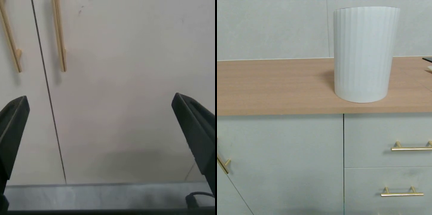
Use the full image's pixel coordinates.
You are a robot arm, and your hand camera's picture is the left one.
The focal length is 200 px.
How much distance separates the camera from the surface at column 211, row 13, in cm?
32.8 cm.
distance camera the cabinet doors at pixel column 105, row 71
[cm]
37.3 cm.
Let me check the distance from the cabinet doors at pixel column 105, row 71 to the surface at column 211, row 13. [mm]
192 mm.
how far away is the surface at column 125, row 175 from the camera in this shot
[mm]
646 mm.
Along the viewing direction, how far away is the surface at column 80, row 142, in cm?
50.8 cm.
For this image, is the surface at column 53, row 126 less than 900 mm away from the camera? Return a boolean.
True
